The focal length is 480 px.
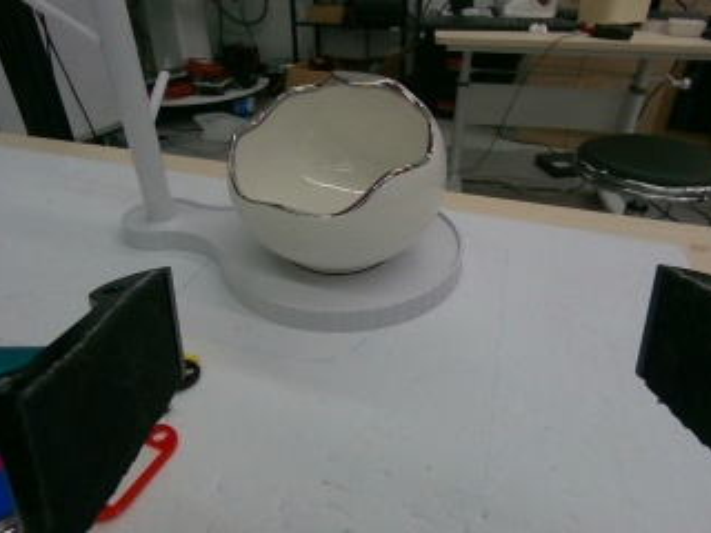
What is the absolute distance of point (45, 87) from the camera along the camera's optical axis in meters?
1.160

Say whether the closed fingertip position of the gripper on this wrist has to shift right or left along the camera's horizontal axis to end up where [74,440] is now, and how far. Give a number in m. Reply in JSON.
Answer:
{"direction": "left", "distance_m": 0.044}

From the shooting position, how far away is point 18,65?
1.099m

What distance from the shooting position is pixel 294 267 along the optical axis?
0.309m

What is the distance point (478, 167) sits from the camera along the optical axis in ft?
7.044

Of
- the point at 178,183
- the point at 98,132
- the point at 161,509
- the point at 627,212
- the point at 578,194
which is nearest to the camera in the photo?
the point at 161,509

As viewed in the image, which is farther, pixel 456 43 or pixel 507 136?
pixel 507 136

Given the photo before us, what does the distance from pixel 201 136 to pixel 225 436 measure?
99.46 inches

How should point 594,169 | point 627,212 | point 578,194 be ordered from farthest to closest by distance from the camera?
point 578,194 → point 627,212 → point 594,169

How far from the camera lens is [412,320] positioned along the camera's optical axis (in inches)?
11.30

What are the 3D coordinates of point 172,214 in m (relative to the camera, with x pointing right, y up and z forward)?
(-0.139, 0.040, 0.367)

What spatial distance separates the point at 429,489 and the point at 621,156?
3.443 ft

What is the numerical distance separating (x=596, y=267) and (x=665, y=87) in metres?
1.933

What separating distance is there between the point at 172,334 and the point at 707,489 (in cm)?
22.3

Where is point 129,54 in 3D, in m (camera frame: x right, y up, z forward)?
(-0.144, 0.135, 0.306)

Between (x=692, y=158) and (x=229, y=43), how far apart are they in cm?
284.1

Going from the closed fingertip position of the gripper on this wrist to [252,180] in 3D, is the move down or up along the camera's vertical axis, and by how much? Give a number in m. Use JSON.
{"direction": "up", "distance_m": 0.060}

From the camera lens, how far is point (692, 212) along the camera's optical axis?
5.530ft

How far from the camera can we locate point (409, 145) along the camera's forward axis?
304mm

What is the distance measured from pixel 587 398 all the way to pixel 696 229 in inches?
10.73

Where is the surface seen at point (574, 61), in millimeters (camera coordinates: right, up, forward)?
(763, 717, 1669)

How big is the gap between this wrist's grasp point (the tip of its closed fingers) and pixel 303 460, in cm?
12.8

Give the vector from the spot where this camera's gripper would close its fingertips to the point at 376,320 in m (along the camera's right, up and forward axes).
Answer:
(0.003, -0.025, 0.167)

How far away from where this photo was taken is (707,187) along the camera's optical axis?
92.7 centimetres

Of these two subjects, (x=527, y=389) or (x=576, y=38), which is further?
(x=576, y=38)

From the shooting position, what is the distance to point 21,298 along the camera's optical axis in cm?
30.6

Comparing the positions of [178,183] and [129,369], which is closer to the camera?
[129,369]
